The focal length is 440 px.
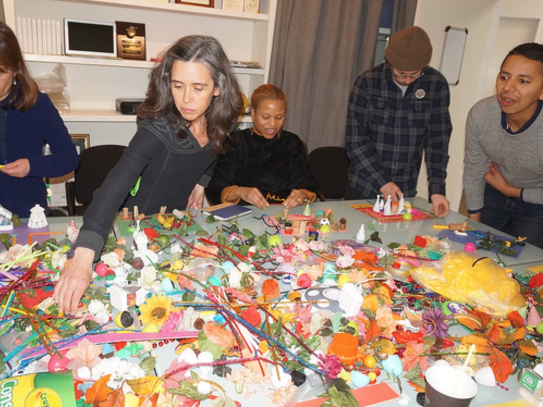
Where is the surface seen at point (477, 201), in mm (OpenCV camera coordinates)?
(1163, -14, 2548)

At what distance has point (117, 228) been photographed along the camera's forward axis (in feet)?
5.93

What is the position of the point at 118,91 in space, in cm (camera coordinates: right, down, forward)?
(-125, -92, 350)

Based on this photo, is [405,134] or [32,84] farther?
[405,134]

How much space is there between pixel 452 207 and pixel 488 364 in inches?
165

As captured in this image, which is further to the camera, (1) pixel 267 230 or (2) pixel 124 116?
(2) pixel 124 116

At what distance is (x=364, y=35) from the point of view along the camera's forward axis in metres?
4.02

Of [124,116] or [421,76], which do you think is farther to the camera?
[124,116]

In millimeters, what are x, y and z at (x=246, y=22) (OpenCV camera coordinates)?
(-220, -1575, 3784)

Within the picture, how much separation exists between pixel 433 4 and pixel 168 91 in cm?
313

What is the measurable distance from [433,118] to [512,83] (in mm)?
651

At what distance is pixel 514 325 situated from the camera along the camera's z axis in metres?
1.30

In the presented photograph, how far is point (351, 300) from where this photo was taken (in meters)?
1.27

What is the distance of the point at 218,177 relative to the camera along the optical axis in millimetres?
2523

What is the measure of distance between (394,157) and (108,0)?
221 cm

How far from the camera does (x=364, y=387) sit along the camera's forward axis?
1.08 meters

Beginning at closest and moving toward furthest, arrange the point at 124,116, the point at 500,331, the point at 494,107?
the point at 500,331 < the point at 494,107 < the point at 124,116

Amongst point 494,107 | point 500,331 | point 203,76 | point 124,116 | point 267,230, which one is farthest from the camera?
point 124,116

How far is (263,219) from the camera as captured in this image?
2.04m

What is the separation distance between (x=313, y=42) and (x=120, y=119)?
1766 millimetres

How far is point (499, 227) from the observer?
2535 millimetres

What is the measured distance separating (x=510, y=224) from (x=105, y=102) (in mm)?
2996

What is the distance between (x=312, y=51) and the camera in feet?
12.5
